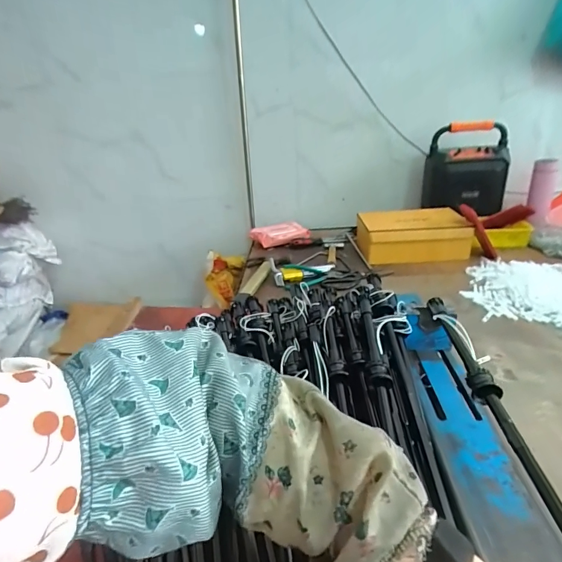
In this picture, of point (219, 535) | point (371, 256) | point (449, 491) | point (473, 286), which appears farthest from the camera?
point (371, 256)

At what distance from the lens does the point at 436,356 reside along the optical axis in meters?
0.561

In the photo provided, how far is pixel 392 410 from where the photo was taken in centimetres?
41.3

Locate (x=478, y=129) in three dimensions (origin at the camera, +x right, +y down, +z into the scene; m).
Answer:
(0.588, -0.452, 1.125)

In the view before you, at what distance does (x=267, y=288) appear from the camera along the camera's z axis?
99.9 centimetres

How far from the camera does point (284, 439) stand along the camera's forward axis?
0.714 feet

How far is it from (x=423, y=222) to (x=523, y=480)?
75.7cm

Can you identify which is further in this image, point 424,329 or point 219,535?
point 424,329

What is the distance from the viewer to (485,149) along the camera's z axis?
1.180 meters

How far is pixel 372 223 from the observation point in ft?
3.429

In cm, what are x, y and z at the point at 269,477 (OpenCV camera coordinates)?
(-0.7, 11.2, 21.6)

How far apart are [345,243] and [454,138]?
45.3 cm

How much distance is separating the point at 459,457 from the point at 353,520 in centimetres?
23.4

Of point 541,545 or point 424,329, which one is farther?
point 424,329

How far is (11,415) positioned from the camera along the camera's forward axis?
0.158m

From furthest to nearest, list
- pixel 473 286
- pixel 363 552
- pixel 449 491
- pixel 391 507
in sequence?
pixel 473 286 > pixel 449 491 > pixel 391 507 > pixel 363 552

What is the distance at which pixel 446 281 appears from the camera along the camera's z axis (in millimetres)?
959

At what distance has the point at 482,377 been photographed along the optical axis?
38.7 cm

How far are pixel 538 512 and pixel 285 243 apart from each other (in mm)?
958

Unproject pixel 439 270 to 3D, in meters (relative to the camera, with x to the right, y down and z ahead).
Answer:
(0.412, -0.027, 0.982)

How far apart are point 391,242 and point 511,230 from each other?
0.339m

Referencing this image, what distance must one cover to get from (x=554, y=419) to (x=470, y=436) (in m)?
0.200

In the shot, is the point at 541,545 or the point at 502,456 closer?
the point at 541,545
